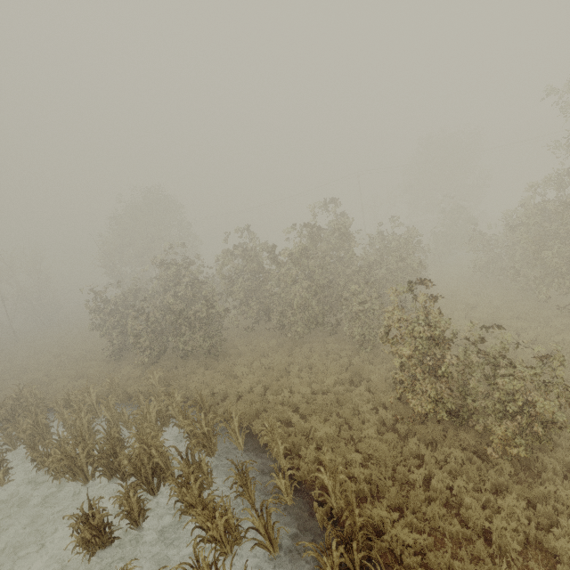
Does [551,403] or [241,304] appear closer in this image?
[551,403]

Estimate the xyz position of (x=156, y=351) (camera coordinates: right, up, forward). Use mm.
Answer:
(-7571, -3903, 16766)

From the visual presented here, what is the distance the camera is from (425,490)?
23.0 feet

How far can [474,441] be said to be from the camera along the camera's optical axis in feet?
25.3

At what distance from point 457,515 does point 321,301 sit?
1081 cm

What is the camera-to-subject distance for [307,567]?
602 cm

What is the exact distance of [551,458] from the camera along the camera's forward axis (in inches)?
262

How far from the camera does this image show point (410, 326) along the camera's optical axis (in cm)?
789

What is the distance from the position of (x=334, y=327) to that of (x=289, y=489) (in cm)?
921

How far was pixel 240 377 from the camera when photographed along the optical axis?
1380 centimetres

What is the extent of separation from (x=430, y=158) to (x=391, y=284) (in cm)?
3060

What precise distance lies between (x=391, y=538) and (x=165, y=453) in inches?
253

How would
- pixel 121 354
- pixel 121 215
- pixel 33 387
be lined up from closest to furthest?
pixel 33 387 → pixel 121 354 → pixel 121 215

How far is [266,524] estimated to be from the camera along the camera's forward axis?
614 centimetres

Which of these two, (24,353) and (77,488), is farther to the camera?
(24,353)

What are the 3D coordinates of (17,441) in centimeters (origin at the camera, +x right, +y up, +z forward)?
(-1230, -719, 1310)

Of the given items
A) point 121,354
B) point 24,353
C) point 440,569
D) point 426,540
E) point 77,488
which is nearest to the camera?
point 440,569

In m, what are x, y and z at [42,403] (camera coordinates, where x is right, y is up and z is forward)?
(-11.87, -5.81, 13.94)

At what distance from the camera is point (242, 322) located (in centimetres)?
2125

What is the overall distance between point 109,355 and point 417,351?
20.7 m

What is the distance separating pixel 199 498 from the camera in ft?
22.6

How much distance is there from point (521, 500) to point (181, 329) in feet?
52.5

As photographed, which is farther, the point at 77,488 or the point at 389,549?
the point at 77,488
